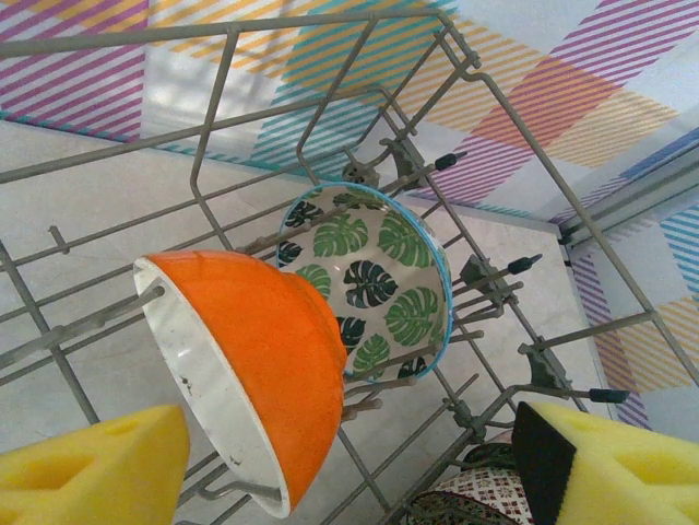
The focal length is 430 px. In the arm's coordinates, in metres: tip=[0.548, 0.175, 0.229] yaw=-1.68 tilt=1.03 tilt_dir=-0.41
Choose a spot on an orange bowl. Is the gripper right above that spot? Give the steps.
Orange bowl: at (262, 350)
Going straight down, the gripper lands at: (277, 448)
Error right in the picture ≈ -0.008 m
Error up in the picture ≈ 0.029 m
Picture right, in the arm's axes = (cos(yaw), sin(yaw)) = (cos(-1.68), sin(-1.68)) = (-0.109, -0.994)
Picture up, in the arm's axes = (-sin(yaw), cos(yaw)) = (0.994, -0.109)
Move = error right · picture right + error up · picture up = -0.008 · (-0.109, -0.994) + 0.029 · (0.994, -0.109) = (0.030, 0.005) m
Goal = tip + move = (0.548, 0.175) + (0.030, 0.005) = (0.578, 0.180) m
Length of the move = √(0.030² + 0.005²) = 0.030 m
Lined up (within 0.02 m)? 0.030 ≥ 0.02, so no
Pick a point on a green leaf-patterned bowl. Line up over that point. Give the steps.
Green leaf-patterned bowl: at (382, 263)
Going straight down, the gripper lands at: (277, 448)
Error right in the picture ≈ 0.087 m
Error up in the picture ≈ 0.123 m
Picture right, in the arm's axes = (cos(yaw), sin(yaw)) = (cos(-1.68), sin(-1.68)) = (-0.109, -0.994)
Picture up, in the arm's axes = (-sin(yaw), cos(yaw)) = (0.994, -0.109)
Move = error right · picture right + error up · picture up = 0.087 · (-0.109, -0.994) + 0.123 · (0.994, -0.109) = (0.113, -0.100) m
Goal = tip + move = (0.548, 0.175) + (0.113, -0.100) = (0.661, 0.075) m
Length of the move = √(0.113² + (-0.100)²) = 0.151 m
Lined up before the move (within 0.02 m)? 0.151 ≥ 0.02, so no
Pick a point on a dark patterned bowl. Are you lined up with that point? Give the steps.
Dark patterned bowl: at (481, 498)
Going straight down, the gripper lands at: (277, 448)
Error right in the picture ≈ 0.128 m
Error up in the picture ≈ -0.014 m
Picture right, in the arm's axes = (cos(yaw), sin(yaw)) = (cos(-1.68), sin(-1.68)) = (-0.109, -0.994)
Picture up, in the arm's axes = (-sin(yaw), cos(yaw)) = (0.994, -0.109)
Move = error right · picture right + error up · picture up = 0.128 · (-0.109, -0.994) + (-0.014) · (0.994, -0.109) = (-0.028, -0.126) m
Goal = tip + move = (0.548, 0.175) + (-0.028, -0.126) = (0.520, 0.049) m
Length of the move = √((-0.028)² + (-0.126)²) = 0.129 m
Lined up (within 0.02 m)? 0.129 ≥ 0.02, so no
